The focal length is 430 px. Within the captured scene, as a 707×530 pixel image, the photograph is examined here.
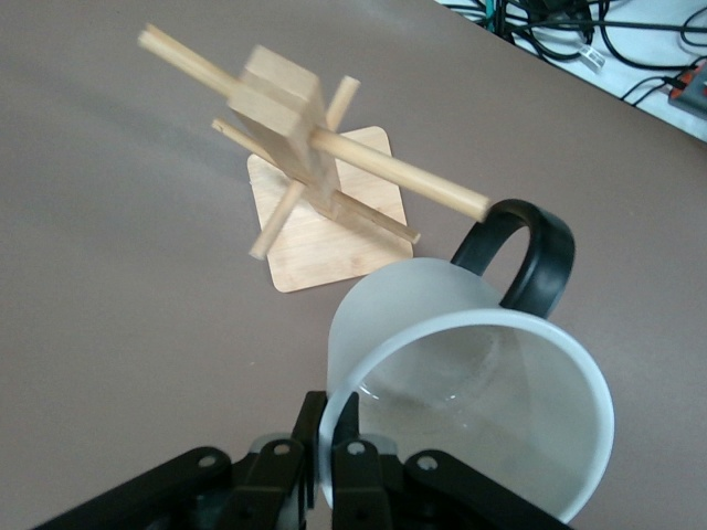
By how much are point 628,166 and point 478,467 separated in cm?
46.2

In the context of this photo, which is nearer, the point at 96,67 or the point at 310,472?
the point at 310,472

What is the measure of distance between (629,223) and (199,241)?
0.499 meters

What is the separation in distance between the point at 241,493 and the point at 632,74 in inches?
23.73

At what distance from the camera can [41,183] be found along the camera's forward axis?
1.617 ft

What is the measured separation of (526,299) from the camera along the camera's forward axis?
0.395 ft

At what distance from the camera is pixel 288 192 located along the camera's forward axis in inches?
10.55

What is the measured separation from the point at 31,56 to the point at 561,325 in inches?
27.10

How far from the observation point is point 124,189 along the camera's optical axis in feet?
1.618

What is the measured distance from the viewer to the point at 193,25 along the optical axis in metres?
0.491

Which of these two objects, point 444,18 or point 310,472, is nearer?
point 310,472

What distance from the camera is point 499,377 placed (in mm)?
190

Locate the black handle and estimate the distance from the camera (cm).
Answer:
(540,248), 12.0 cm

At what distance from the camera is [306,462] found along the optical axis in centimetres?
12.3

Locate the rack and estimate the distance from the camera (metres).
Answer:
(297,120), 0.151 metres

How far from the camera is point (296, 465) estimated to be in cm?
11.1

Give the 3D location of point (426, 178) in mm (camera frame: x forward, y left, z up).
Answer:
(160, -26, 34)

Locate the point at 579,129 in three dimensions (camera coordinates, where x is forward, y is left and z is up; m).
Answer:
(0.493, -0.258, 0.162)
